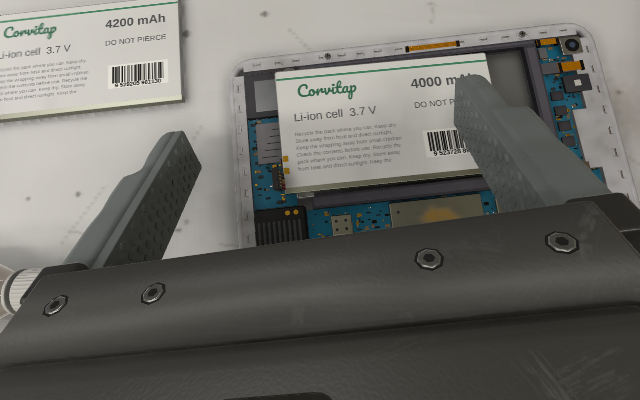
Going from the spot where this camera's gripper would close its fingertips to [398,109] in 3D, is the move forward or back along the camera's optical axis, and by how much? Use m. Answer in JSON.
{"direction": "forward", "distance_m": 0.025}

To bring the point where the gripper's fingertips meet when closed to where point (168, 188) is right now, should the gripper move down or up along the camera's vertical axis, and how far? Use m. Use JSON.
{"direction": "down", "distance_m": 0.027}

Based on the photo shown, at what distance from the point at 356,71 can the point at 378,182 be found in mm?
58

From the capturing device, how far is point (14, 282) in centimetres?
15.0

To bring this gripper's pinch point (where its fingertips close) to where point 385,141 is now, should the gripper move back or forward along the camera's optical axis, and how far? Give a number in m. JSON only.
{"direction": "forward", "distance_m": 0.022}

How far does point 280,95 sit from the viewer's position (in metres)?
0.176

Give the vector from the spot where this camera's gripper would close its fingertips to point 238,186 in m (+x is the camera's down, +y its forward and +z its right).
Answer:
(0.024, 0.023, -0.038)

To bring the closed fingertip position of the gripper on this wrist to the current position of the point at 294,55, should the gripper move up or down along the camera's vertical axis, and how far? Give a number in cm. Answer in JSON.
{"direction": "up", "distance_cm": 4.4}

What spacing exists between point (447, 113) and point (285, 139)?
0.080m

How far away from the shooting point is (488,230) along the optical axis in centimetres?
6.2

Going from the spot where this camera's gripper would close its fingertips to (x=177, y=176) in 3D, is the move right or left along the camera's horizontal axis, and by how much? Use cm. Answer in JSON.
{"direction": "left", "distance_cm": 5.5}

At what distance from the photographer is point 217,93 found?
0.623ft

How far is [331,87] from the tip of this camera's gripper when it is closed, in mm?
38

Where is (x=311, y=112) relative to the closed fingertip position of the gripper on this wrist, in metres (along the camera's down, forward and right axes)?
(-0.012, 0.025, -0.003)

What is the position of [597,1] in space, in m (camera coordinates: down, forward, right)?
(-0.108, 0.194, 0.151)

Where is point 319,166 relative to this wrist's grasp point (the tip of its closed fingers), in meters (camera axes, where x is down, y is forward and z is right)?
(0.015, 0.020, 0.001)

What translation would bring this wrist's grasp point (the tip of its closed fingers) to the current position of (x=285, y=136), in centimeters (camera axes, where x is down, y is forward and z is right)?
(0.0, 2.2, -1.5)

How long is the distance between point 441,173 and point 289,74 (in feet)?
0.291

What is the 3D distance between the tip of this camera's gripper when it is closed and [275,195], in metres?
0.042

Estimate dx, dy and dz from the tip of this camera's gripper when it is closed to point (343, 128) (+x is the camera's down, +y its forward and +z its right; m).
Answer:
(-0.004, 0.023, 0.013)
